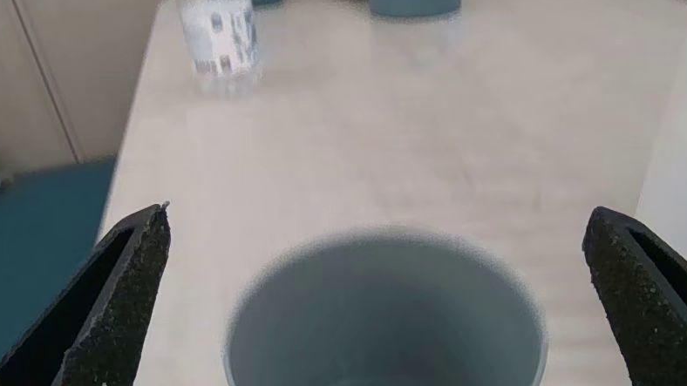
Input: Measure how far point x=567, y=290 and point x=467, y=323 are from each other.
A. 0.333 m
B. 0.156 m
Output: B
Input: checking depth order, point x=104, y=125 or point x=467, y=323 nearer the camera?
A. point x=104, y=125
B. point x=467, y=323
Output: B
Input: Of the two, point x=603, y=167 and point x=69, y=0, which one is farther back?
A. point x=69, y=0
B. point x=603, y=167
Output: A
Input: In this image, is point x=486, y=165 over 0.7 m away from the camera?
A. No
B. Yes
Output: A
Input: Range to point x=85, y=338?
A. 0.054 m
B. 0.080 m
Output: B
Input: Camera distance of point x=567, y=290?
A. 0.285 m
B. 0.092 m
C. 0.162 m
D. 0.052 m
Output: A
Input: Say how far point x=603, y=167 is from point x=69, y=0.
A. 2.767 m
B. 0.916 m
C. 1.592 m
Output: B
